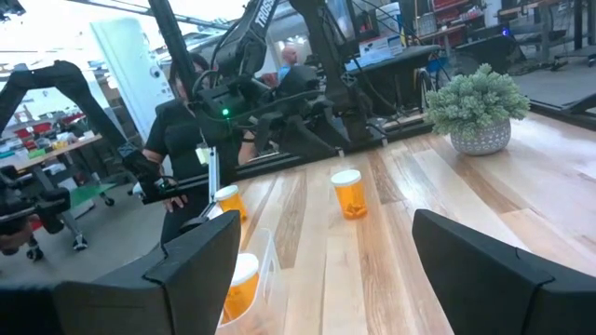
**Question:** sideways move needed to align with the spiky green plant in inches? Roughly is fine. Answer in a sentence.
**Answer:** In the left-right direction, the spiky green plant is displaced from the claw by 10 inches right.

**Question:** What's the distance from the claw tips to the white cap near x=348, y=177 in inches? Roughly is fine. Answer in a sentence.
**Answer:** The distance separating the white cap near x=348, y=177 from the fingertips is 14 inches.

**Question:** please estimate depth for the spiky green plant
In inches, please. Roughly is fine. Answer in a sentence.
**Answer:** The spiky green plant is at a depth of 18 inches.

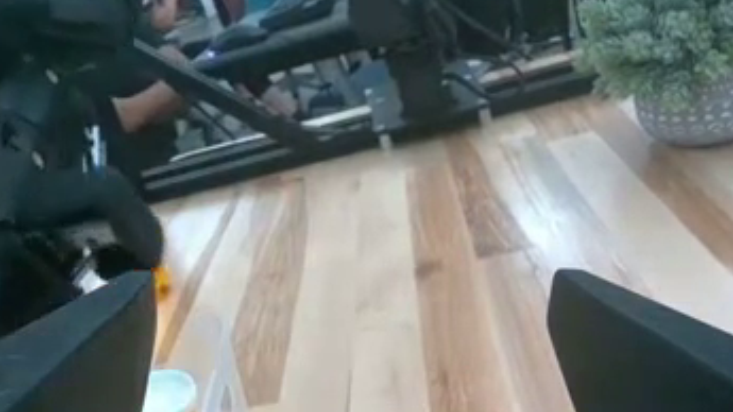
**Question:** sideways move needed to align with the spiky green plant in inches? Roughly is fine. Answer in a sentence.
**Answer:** In the left-right direction, the spiky green plant is displaced from the claw by 10 inches right.

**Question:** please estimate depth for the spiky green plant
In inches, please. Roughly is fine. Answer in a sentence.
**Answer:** The spiky green plant is at a depth of 18 inches.

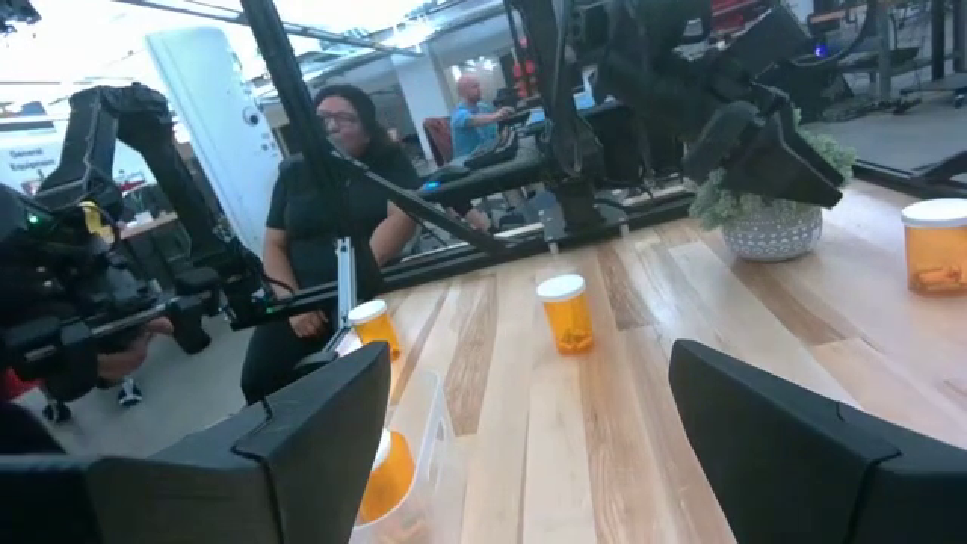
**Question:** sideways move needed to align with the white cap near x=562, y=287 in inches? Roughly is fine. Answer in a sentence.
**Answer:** In the left-right direction, the white cap near x=562, y=287 is displaced from the claw by 2 inches right.

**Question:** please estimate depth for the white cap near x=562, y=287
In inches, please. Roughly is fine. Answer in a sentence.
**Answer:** The white cap near x=562, y=287 is at a depth of 18 inches.

